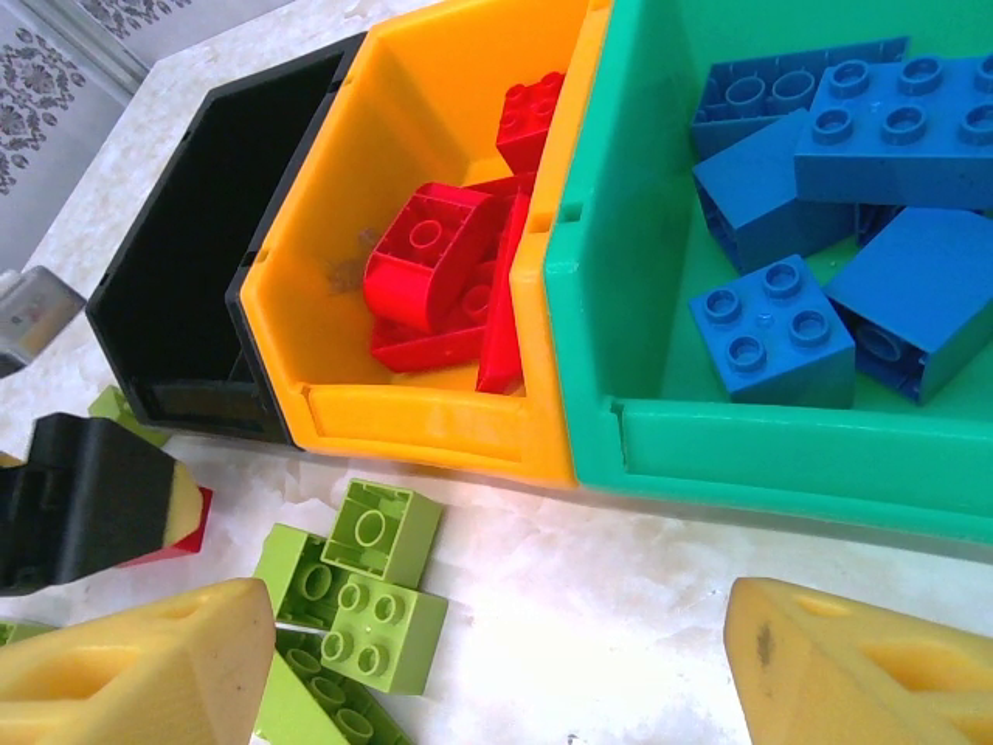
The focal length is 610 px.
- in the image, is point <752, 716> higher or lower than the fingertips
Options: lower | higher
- lower
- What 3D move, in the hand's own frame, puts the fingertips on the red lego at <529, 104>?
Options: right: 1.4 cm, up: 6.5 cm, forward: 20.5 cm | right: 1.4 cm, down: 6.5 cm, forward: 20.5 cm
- right: 1.4 cm, up: 6.5 cm, forward: 20.5 cm
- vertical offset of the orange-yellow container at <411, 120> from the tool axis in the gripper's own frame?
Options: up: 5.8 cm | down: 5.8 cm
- up: 5.8 cm
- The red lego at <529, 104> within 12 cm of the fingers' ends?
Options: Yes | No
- No
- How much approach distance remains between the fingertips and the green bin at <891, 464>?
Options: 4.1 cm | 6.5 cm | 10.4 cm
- 4.1 cm
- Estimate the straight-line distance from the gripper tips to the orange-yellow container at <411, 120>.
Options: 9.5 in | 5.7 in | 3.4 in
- 9.5 in
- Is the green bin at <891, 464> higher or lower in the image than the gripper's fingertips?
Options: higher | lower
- higher
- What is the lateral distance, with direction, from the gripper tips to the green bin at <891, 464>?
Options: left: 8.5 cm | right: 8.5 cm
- right: 8.5 cm
